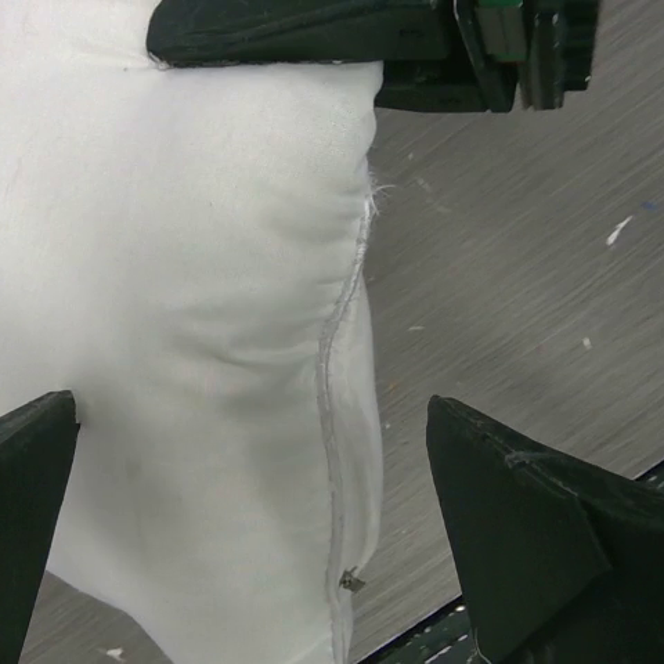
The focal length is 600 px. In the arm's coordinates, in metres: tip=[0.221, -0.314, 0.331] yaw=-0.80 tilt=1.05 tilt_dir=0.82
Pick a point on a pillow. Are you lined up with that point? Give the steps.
Pillow: at (90, 213)
Spot straight below the gripper: (250, 407)
Error right in the picture ≈ -0.041 m
Error up in the picture ≈ 0.050 m
Picture right, in the arm's axes = (cos(yaw), sin(yaw)) = (cos(-0.80), sin(-0.80)) = (0.697, -0.717)
Picture up, in the arm's axes = (-sin(yaw), cos(yaw)) = (0.717, 0.697)
Move = error right × picture right + error up × picture up = -0.041 × (0.697, -0.717) + 0.050 × (0.717, 0.697) = (0.007, 0.064) m
Goal = tip + move = (0.221, -0.314) + (0.007, 0.064) = (0.228, -0.250) m
Distance to move = √(0.007² + 0.064²) = 0.064 m
Lined up (within 0.02 m)? 0.064 ≥ 0.02, so no
